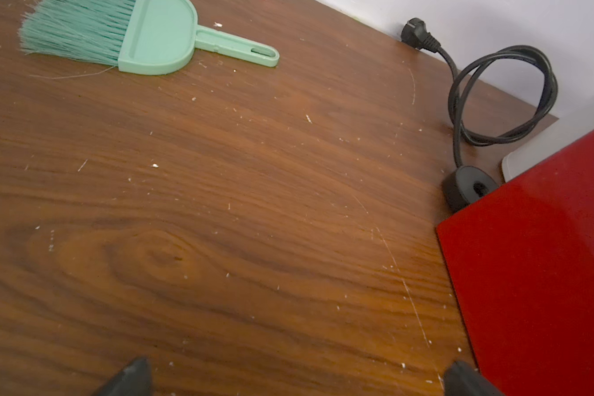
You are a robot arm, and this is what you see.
(1) If you pull the red machine near x=583, y=256 toward the centre of the photo, on which side of it are you, right or left?
Solution: Left
(2) Suppose the robot wants the black plug near x=416, y=37 to leave its view as fast as possible. Should it rotate the camera left or right?
Solution: Left
(3) Where, right or left, would the black plug near x=416, y=37 be in a left-right mirrored copy of the picture?
Solution: Left
